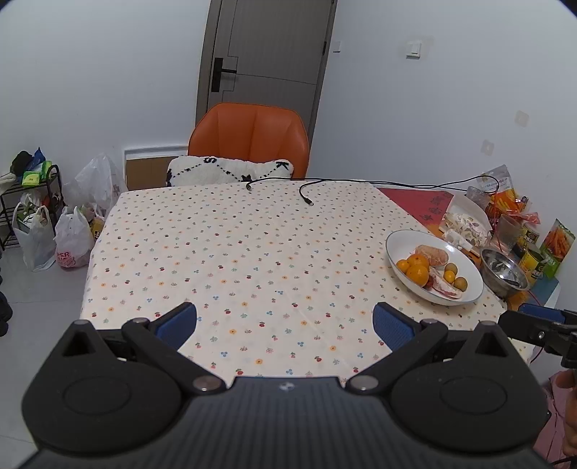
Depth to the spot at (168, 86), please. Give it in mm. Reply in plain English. About 1357 mm.
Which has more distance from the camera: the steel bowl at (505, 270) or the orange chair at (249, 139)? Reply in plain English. the orange chair
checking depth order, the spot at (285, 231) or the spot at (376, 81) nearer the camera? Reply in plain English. Should be the spot at (285, 231).
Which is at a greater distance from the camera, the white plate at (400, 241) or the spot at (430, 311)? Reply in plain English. That's the white plate at (400, 241).
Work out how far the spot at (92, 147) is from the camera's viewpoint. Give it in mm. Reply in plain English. Around 1326 mm.
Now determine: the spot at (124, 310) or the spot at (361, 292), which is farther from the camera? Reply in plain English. I'd go with the spot at (361, 292).
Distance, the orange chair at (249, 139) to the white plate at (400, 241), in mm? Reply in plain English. Around 780 mm, point to point.
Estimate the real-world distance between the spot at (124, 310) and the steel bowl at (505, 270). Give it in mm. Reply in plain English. Around 723 mm, point to point.
